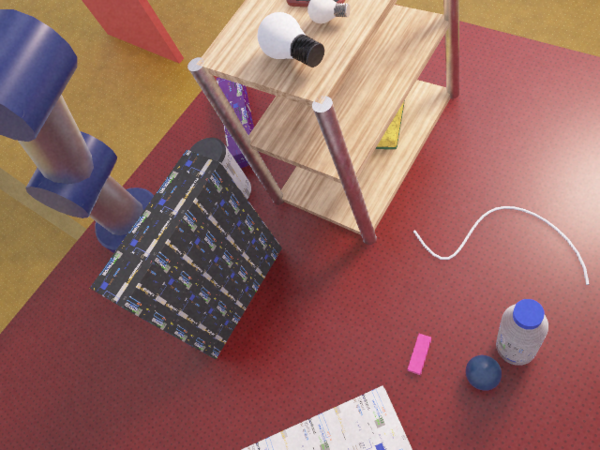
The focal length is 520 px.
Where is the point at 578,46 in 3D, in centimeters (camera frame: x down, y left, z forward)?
(-66.7, -104.1, 194.9)

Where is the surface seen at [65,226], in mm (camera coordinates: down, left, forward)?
(5, 871, 1937)

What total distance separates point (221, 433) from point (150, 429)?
0.112m

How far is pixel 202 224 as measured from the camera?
0.631m

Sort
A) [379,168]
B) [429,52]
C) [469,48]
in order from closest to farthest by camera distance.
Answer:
[429,52]
[379,168]
[469,48]

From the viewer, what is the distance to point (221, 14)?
2.582 m

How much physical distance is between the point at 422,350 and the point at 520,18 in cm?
184.7

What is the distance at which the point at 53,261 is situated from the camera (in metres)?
2.160

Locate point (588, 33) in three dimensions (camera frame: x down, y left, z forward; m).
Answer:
(-0.721, -1.085, 1.964)

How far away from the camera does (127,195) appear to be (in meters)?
0.854

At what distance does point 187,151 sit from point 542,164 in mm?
519

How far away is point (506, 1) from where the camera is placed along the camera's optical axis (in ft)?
7.014

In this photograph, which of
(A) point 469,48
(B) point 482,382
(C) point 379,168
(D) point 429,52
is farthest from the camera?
(A) point 469,48

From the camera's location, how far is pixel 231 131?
0.696 m

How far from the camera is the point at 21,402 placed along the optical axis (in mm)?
833

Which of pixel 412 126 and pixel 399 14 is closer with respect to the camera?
pixel 399 14

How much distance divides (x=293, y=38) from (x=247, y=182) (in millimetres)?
384

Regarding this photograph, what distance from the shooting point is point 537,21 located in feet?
6.732

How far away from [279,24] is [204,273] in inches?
12.51

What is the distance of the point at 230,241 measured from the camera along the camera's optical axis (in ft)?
2.282

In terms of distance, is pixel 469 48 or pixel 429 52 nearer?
pixel 429 52

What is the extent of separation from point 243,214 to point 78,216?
0.912ft

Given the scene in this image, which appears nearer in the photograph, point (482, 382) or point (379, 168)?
point (482, 382)
